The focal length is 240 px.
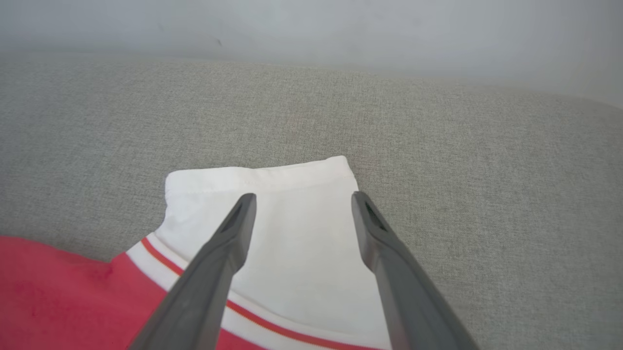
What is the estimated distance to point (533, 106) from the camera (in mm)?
206

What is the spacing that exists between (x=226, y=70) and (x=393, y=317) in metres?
0.248

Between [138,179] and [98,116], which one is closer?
[138,179]

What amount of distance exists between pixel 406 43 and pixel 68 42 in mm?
567

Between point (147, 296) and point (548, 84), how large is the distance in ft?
1.749

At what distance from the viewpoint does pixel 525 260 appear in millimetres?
147

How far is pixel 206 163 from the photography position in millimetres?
178

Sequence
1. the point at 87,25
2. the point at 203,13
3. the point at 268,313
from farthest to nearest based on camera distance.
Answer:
the point at 87,25, the point at 203,13, the point at 268,313

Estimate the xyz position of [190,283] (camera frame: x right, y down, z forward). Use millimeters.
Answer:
(-35, 26, 67)

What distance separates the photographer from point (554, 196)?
166mm

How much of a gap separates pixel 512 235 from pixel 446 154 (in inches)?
2.75

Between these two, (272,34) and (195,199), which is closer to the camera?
(195,199)

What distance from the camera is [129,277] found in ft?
0.431

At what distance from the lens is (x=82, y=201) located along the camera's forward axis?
16.9 centimetres

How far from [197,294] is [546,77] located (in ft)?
1.619

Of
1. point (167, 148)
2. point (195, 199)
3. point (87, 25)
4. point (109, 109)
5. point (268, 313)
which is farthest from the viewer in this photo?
point (87, 25)

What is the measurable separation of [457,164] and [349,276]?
11.7 centimetres

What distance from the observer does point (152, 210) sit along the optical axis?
163mm

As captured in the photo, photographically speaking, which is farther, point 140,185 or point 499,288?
point 140,185

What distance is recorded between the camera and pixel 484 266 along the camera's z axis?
0.145 meters

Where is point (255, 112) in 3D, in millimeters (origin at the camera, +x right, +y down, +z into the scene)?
(-48, -68, 201)

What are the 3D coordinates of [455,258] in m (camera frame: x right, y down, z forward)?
(0.089, 0.041, 0.147)

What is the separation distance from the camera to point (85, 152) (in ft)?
0.614
